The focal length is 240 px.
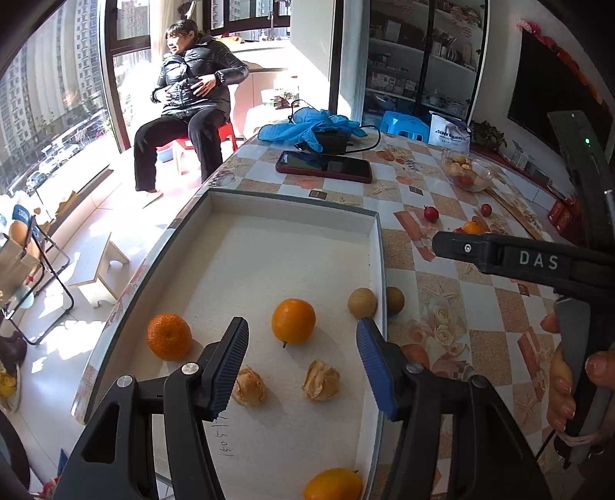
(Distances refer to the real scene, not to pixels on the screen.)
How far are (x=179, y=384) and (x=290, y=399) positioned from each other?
0.115 m

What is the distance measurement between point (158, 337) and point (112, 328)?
0.094 meters

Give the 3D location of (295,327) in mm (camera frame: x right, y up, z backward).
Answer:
(-5, -46, -164)

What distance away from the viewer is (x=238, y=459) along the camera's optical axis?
0.396ft

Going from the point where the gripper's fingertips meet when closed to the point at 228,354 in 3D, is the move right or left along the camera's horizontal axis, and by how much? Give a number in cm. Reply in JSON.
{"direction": "left", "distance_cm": 2.8}

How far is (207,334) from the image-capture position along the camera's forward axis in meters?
0.184

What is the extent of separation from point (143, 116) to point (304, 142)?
1.827m

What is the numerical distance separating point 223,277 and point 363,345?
0.531 feet

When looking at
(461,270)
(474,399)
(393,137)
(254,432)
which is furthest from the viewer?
(393,137)

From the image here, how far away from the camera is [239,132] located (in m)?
1.536

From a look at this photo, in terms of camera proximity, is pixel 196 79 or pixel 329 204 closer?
pixel 329 204

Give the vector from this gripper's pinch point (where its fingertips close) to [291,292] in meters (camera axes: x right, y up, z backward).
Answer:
(-0.010, 0.007, -0.088)

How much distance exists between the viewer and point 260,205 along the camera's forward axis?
27.3 cm

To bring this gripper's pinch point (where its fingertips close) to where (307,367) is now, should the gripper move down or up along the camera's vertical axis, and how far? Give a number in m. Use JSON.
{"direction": "down", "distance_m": 0.047}

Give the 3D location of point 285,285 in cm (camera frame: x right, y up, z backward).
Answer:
(-1.6, -2.1, -22.3)

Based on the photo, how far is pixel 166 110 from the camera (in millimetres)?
968

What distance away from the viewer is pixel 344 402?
155mm

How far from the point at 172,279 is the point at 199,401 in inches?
7.35

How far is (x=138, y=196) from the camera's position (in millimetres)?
1259

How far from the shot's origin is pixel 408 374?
0.229ft

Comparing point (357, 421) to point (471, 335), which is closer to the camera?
point (357, 421)

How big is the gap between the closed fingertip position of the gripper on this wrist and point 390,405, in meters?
0.075

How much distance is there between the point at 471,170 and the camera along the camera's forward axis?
0.355 m

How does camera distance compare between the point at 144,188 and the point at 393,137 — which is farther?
the point at 144,188

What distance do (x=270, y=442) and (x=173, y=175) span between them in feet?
5.603

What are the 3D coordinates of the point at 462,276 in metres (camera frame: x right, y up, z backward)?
(0.196, -0.017, -0.242)

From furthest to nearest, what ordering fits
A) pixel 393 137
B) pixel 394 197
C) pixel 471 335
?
pixel 393 137 → pixel 394 197 → pixel 471 335
